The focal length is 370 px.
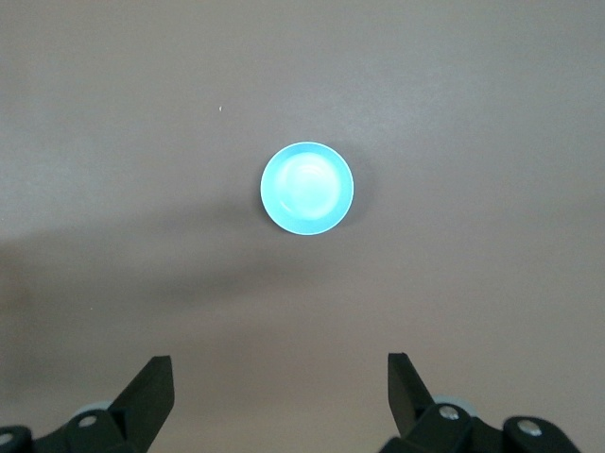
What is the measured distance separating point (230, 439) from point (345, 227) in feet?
1.298

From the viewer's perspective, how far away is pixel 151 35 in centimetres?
48.0

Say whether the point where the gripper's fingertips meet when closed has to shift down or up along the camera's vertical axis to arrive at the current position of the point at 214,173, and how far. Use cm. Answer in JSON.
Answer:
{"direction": "up", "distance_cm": 13.7}

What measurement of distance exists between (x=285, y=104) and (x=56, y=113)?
0.317 metres

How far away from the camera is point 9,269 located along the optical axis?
0.545m

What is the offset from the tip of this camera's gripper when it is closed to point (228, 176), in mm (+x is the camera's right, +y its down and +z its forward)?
(-97, -131, 350)

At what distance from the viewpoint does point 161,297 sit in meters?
0.549

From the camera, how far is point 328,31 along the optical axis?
0.476 meters

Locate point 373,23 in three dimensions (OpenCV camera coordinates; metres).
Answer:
(0.090, -0.267, 0.473)

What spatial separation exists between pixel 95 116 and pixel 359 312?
1.534 feet

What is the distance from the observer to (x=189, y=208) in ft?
1.715

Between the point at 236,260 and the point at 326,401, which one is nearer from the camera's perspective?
the point at 236,260

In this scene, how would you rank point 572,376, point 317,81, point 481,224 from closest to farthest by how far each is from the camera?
point 317,81
point 481,224
point 572,376

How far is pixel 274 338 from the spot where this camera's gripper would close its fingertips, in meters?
0.410

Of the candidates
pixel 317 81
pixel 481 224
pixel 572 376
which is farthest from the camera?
pixel 572 376

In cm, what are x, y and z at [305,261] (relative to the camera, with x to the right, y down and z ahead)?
(0.1, 5.0, 53.5)

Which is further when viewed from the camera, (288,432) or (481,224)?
(288,432)

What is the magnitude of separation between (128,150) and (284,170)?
0.723 ft

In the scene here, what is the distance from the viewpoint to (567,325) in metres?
0.544

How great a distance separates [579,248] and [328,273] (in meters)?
0.364

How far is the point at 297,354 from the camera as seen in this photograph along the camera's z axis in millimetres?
562

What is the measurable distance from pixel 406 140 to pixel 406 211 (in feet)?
0.326

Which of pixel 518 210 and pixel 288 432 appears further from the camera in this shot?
pixel 288 432

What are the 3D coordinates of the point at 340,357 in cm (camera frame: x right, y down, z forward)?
(5.5, 19.9, 56.1)

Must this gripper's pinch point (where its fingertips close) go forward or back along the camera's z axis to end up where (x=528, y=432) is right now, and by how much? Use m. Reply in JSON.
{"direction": "back", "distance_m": 0.072}

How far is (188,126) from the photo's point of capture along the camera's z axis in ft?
1.646

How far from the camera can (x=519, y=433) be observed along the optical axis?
3.65 inches
